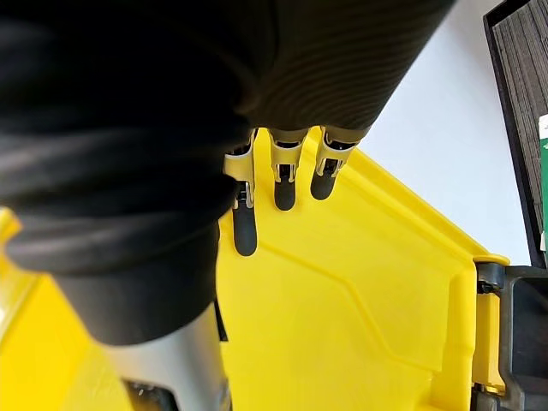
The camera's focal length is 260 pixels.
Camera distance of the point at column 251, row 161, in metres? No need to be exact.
0.13 metres

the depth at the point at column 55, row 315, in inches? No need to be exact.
5 inches

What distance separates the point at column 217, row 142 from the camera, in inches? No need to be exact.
2 inches

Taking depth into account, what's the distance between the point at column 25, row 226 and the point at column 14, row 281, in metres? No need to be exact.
0.09 metres

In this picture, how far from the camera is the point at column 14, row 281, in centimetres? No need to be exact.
11 centimetres

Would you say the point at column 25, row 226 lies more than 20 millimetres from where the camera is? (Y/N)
Y

